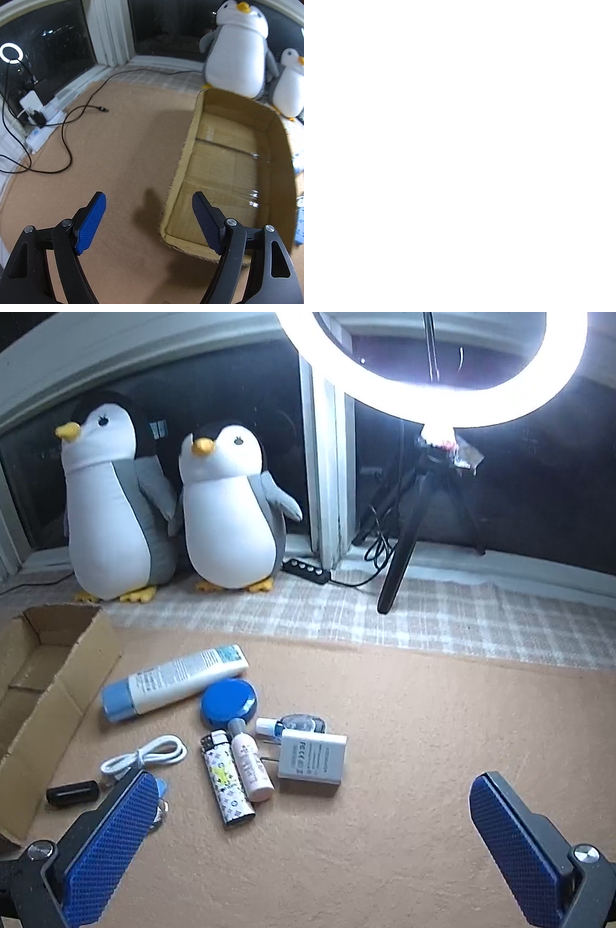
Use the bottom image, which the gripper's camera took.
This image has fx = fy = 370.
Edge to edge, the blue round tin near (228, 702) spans 53 millimeters.
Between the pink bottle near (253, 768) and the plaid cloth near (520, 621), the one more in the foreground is the pink bottle.
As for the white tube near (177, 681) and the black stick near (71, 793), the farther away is the white tube.
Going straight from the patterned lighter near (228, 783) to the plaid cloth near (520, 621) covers 372 millimeters.
